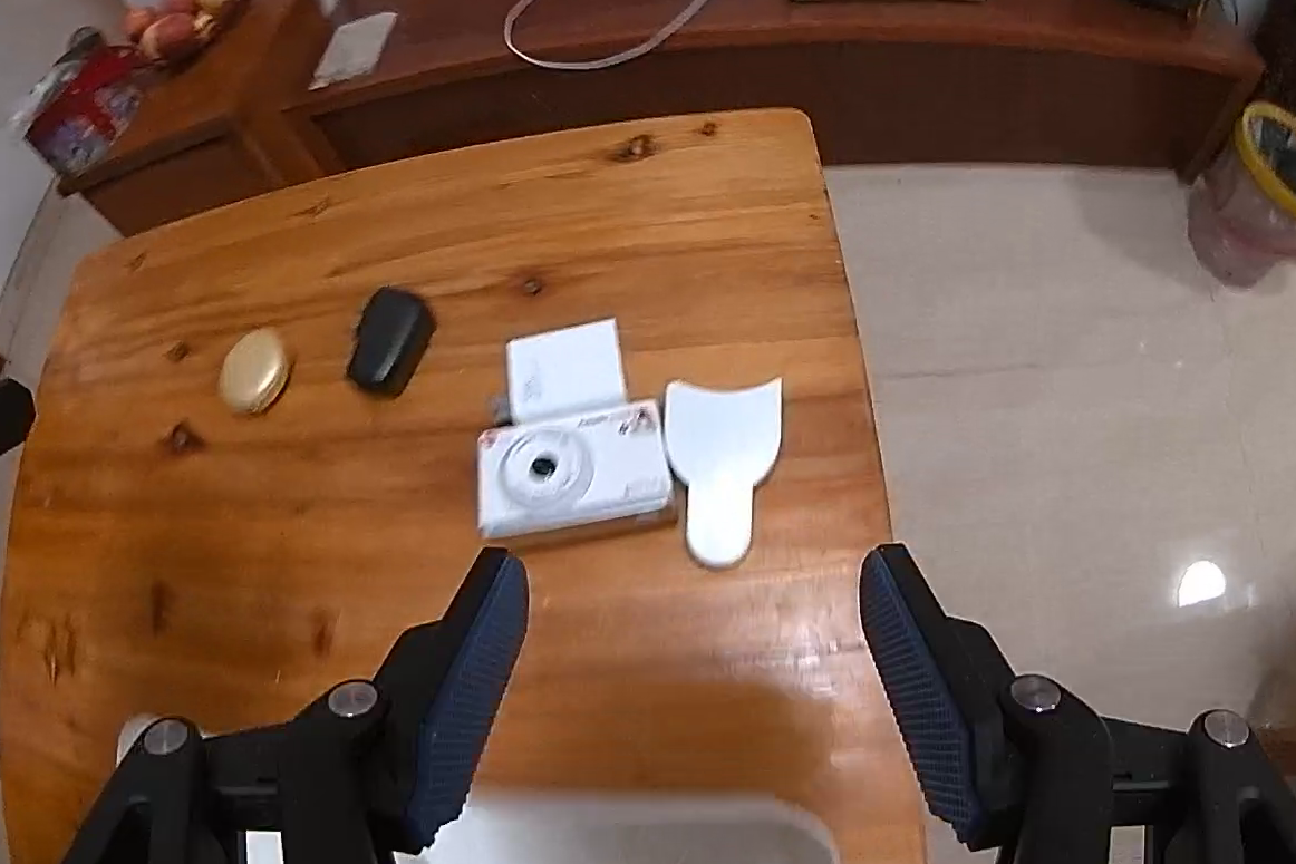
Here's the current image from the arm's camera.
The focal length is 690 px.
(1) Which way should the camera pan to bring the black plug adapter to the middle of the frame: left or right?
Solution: left
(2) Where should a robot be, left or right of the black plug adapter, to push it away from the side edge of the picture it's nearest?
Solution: left
